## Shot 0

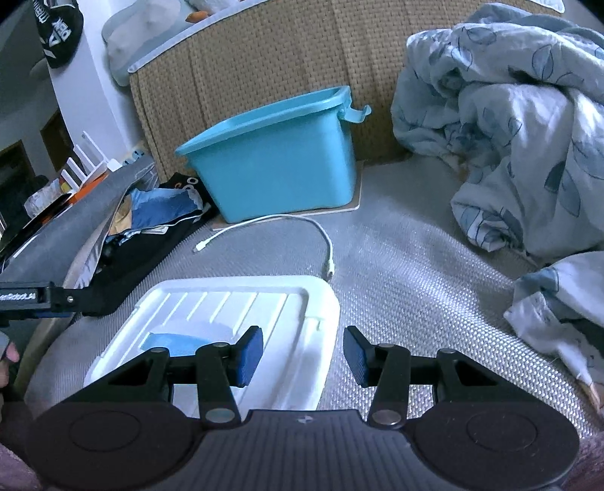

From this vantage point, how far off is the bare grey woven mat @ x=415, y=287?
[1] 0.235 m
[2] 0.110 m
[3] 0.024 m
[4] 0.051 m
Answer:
1
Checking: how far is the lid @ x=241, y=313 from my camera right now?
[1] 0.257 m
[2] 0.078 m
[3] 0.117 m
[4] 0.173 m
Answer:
1
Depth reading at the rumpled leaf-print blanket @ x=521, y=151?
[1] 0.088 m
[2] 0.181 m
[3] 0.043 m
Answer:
2
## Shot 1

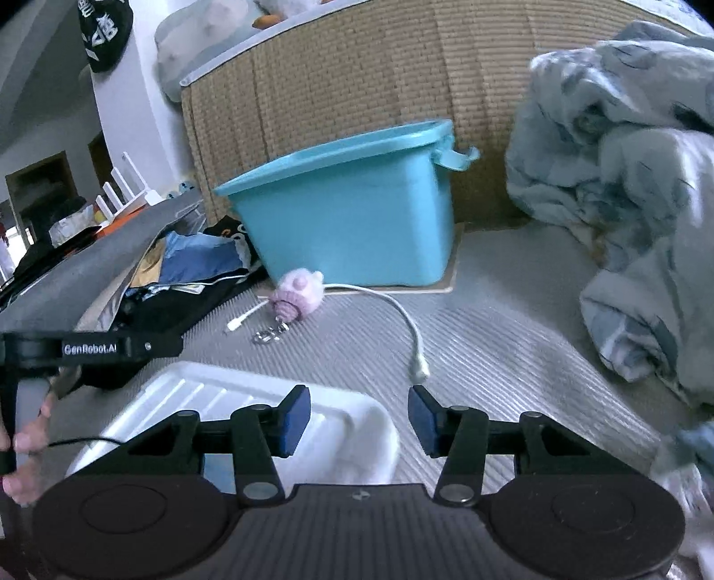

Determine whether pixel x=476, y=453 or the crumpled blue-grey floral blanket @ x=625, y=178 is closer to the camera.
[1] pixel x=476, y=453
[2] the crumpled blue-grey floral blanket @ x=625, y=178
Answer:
1
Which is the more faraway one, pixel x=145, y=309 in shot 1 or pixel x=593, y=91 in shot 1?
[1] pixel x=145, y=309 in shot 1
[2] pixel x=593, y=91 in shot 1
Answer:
1
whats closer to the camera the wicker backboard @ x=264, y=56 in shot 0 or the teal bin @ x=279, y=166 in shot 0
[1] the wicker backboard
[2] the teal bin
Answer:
2
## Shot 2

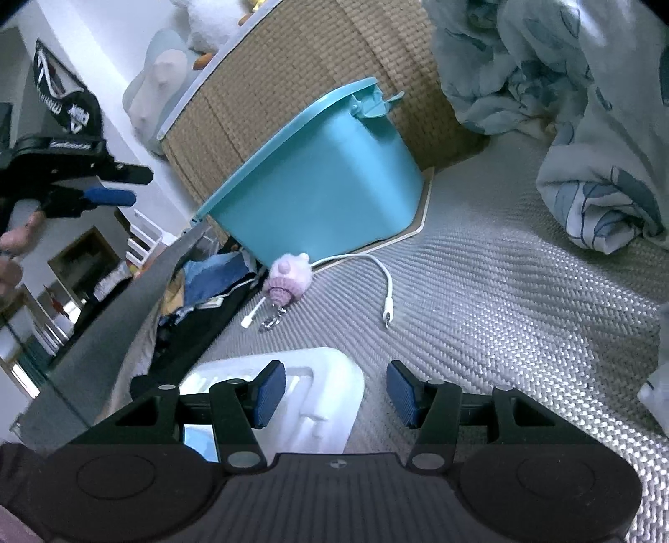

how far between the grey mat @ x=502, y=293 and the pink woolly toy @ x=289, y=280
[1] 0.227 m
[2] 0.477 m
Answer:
1
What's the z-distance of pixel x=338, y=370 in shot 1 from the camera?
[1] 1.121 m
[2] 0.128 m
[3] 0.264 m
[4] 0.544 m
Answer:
3
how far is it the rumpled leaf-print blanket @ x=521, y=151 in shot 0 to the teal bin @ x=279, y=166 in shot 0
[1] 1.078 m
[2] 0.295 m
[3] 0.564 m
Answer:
2
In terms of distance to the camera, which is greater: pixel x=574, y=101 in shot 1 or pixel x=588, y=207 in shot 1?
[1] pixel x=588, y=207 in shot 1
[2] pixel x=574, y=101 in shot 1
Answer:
1
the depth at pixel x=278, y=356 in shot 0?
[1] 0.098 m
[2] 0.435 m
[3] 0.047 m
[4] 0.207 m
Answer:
4
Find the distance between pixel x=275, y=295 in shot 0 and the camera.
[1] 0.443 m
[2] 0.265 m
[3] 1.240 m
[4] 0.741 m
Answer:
2
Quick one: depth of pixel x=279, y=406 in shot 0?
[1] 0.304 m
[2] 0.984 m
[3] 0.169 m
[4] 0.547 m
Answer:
3
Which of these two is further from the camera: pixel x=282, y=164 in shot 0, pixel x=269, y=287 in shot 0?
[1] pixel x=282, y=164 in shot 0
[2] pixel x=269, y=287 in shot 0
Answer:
1
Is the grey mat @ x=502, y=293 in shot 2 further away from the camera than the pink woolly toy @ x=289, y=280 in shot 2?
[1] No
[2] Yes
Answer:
1
